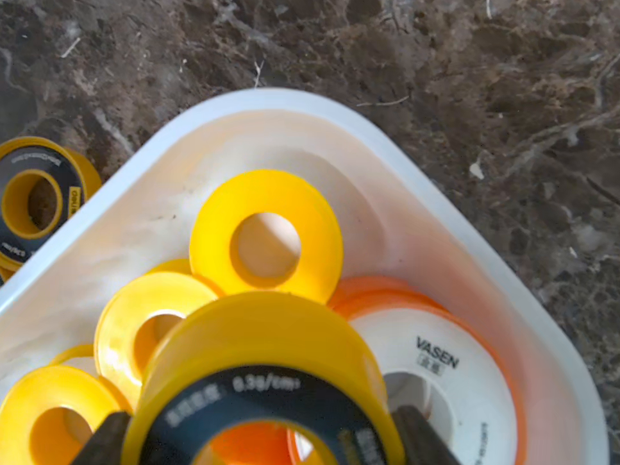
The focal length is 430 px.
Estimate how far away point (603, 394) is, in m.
0.178
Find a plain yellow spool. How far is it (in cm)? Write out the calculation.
Position in the image: (258, 192)
Edges: (194, 227), (342, 240)
Apparent size = √((342 − 194)² + (240 − 227)²) = 149 px
Real size ≈ 5.3 cm
Depth = focal length × real size ÷ apparent size = 430 × 5.3 ÷ 149 = 15.3 cm
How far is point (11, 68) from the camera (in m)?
0.214
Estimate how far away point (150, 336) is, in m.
0.165
